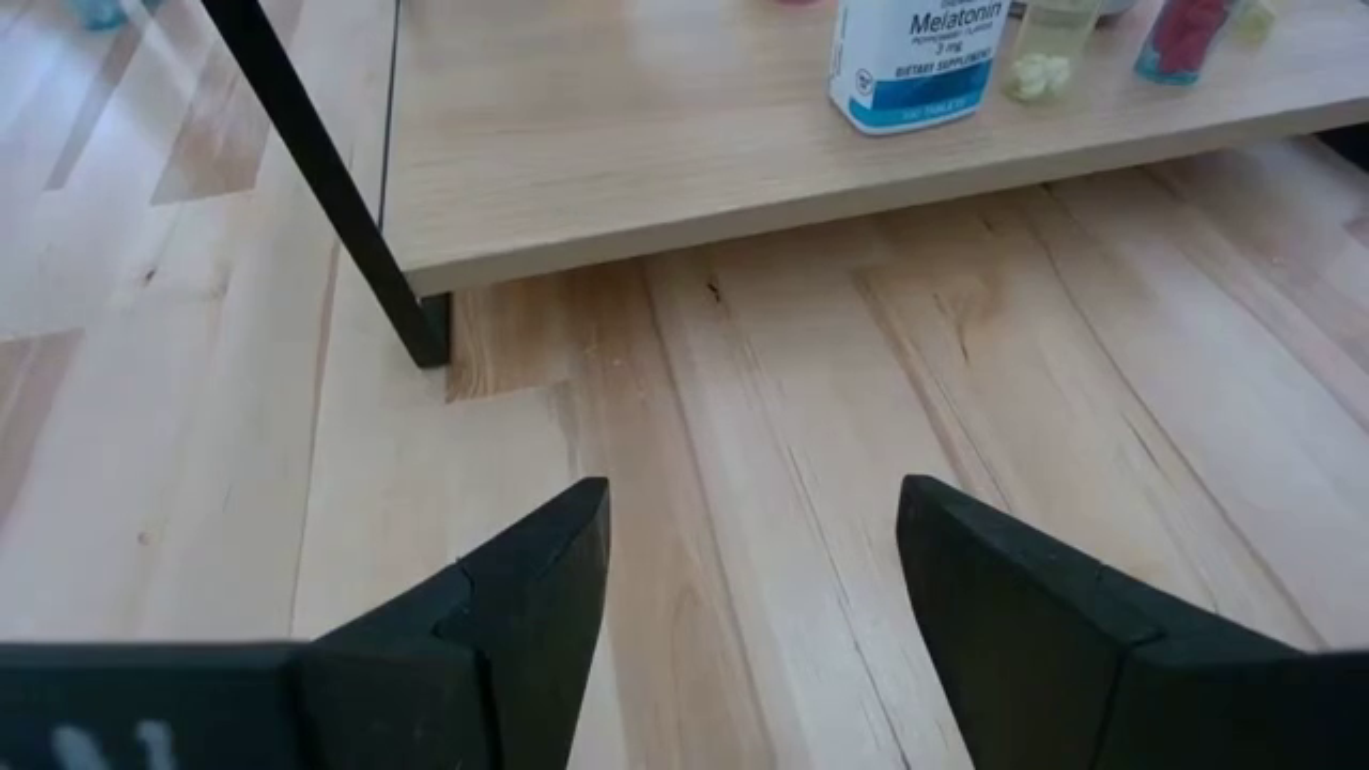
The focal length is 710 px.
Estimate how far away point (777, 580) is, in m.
0.199
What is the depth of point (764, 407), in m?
0.236
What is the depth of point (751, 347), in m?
0.252
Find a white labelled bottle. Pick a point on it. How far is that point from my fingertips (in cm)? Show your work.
Where the fingertips would meet: pixel (770, 507), depth ≈ 10.9 cm
White labelled bottle: pixel (916, 60), depth ≈ 22.0 cm
Forward = object depth − fingertip depth = 22.0 − 10.9 = 11.1 cm
Right of the fingertips ≈ 5.7 cm
Down from the fingertips ≈ -12.2 cm
Distance = √(forward² + right² + down²) = √(11.1² + 5.7² + (-12.2)²) = 17.5 cm
